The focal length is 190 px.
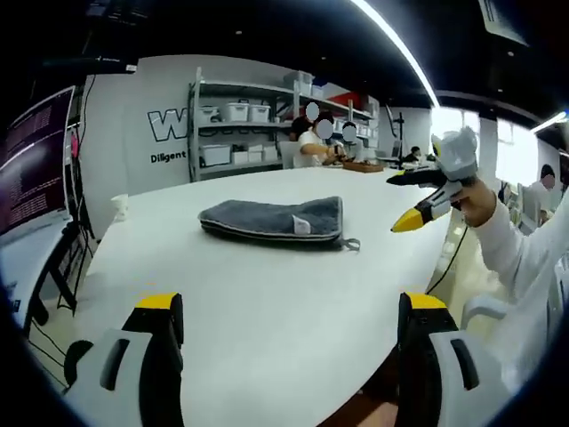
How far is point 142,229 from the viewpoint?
0.428m

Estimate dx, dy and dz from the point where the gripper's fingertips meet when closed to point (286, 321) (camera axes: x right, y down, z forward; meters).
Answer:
(0.001, 0.081, 0.078)

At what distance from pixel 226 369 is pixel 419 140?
6.494 m

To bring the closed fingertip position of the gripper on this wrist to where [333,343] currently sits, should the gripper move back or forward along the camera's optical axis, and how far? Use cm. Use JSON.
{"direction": "forward", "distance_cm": 4.3}

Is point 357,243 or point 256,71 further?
point 256,71

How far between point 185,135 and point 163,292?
8.903ft

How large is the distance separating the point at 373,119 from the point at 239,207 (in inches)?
200.28

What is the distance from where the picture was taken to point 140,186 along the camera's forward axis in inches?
78.75

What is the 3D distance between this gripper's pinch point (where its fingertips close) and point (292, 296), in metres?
0.138

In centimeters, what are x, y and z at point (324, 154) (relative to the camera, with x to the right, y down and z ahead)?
(35.7, -58.5, 179.1)

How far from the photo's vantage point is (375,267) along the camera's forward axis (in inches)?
11.74

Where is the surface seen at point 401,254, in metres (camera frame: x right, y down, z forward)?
(0.231, 0.085, 0.328)

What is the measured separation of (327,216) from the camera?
0.409 meters

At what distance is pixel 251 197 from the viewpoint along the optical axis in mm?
716

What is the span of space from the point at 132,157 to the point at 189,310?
269.2 centimetres

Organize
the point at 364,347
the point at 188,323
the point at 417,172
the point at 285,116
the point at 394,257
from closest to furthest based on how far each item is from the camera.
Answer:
1. the point at 364,347
2. the point at 188,323
3. the point at 417,172
4. the point at 394,257
5. the point at 285,116

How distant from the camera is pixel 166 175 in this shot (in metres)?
2.254

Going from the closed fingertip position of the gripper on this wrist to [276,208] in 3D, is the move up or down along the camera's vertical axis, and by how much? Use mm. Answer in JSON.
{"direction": "up", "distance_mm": 63}

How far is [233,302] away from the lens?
0.230 meters

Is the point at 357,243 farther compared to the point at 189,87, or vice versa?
the point at 189,87

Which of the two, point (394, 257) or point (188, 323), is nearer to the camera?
point (188, 323)

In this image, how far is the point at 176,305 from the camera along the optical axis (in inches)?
3.56

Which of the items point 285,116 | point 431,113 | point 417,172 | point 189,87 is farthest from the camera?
point 431,113

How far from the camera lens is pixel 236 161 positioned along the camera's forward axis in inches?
101.35

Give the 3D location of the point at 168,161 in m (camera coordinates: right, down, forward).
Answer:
(-1.706, -0.736, 2.216)

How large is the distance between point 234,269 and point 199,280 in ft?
0.206

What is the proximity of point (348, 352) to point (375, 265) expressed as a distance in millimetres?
185
